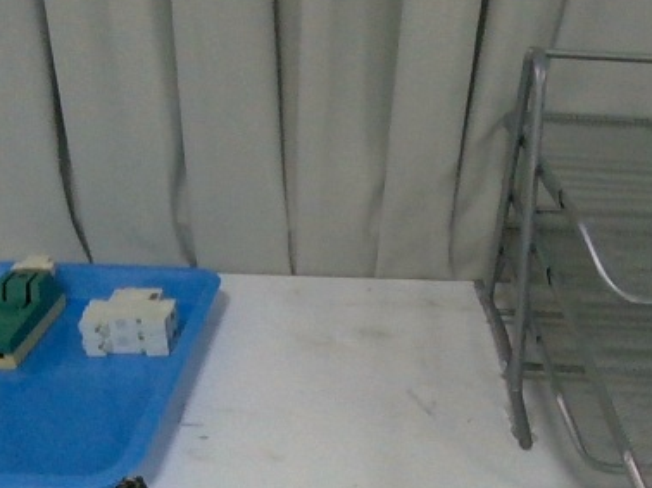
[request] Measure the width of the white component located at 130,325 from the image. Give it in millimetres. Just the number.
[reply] 86
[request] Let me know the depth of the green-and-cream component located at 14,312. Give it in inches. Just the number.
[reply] 25.2
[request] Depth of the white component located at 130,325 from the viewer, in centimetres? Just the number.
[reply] 61.8
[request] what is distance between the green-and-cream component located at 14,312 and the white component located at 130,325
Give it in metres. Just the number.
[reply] 0.118
